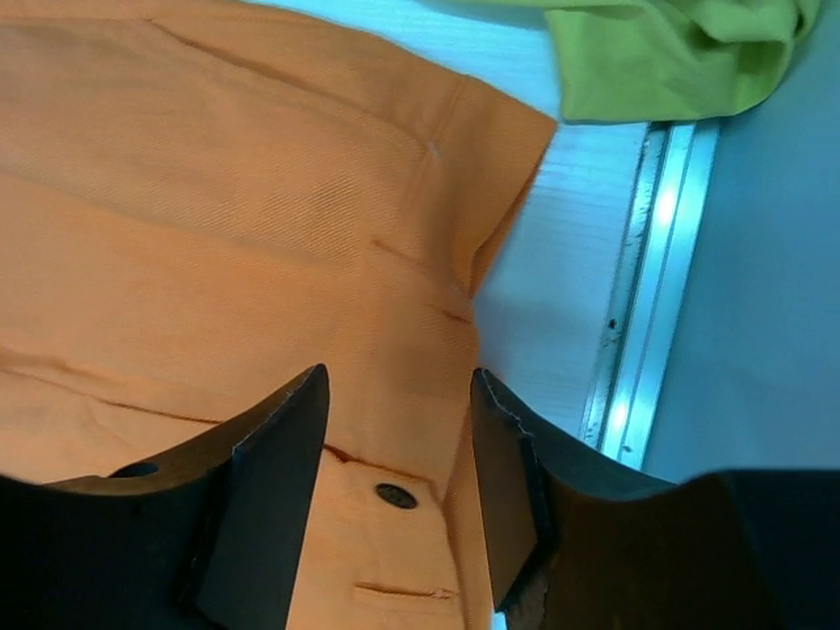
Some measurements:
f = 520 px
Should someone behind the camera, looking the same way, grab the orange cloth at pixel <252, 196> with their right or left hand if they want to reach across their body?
right
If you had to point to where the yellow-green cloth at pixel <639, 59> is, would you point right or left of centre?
right
